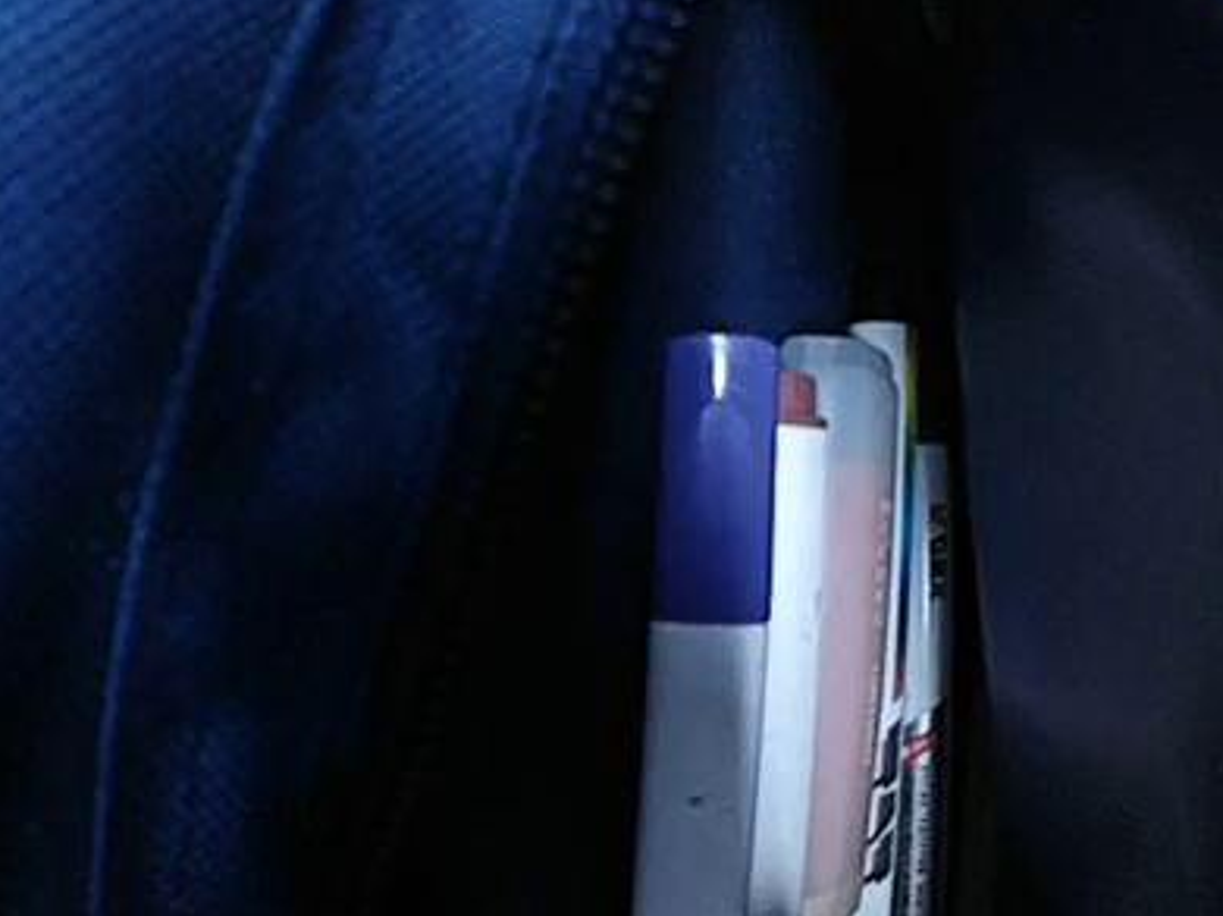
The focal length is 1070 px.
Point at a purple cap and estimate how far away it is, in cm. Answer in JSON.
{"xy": [716, 468], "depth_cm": 8.4}
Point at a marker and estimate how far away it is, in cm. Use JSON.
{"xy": [704, 679], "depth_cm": 8.6}
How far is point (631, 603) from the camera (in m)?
0.085
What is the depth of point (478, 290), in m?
0.069
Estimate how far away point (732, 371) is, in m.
0.084
